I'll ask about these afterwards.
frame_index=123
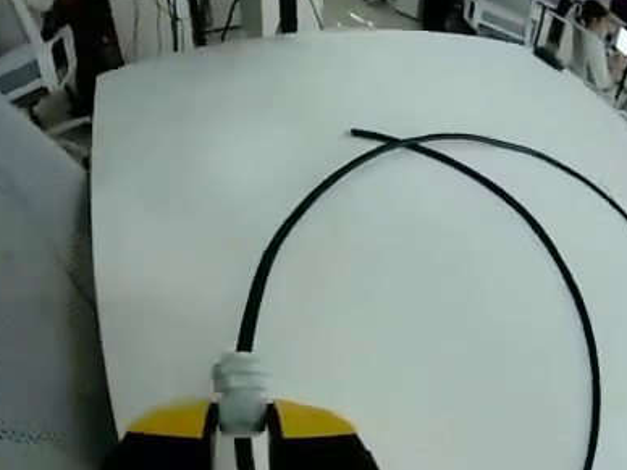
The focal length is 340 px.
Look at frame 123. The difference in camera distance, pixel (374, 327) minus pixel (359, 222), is -4.8 centimeters.
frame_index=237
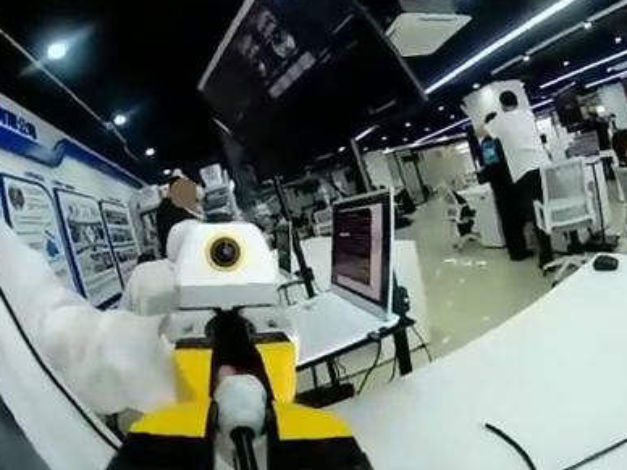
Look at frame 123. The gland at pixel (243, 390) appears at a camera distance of 11.2 centimeters.
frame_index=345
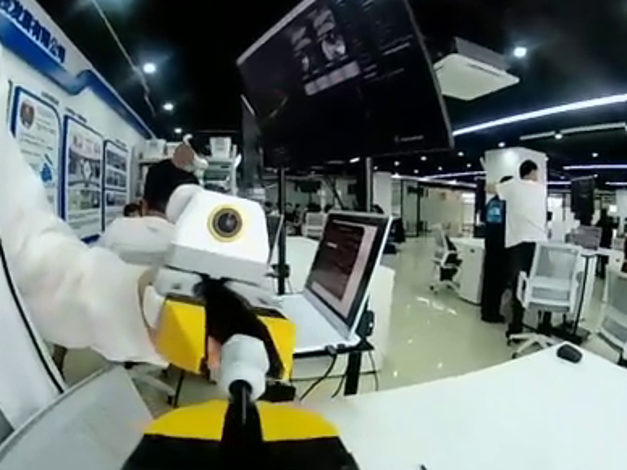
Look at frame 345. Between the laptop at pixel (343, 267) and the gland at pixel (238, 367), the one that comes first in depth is the gland.
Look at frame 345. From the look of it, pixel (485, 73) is 285.4 centimeters from the camera.
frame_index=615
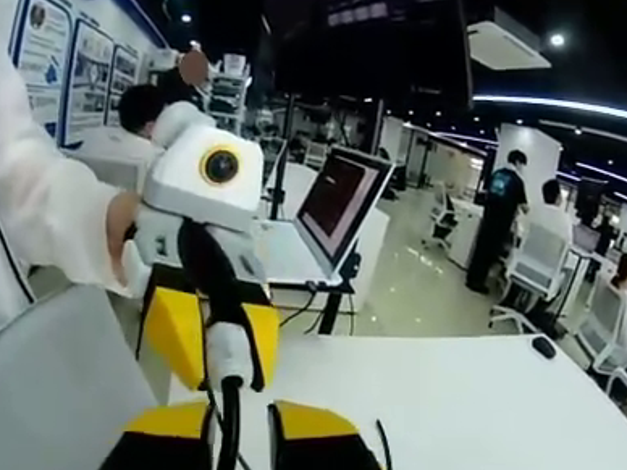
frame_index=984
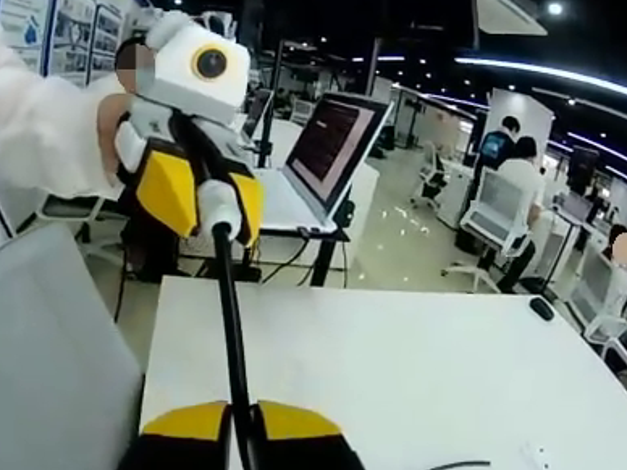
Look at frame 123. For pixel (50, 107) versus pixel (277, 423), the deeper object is pixel (50, 107).
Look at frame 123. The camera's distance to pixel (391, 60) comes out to 44.1 centimeters.
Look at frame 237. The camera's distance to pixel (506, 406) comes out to 45.6 centimeters.
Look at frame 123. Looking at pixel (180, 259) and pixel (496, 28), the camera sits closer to pixel (180, 259).
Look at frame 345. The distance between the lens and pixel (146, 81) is 333.2 centimeters.
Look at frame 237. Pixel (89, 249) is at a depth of 234.3 centimeters.
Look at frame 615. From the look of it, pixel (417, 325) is 249.3 centimeters from the camera.
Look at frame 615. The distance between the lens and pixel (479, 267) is 344.5 centimeters.
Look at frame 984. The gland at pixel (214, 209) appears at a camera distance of 14.4 centimeters.
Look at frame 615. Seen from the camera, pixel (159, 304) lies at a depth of 13.9 centimeters.
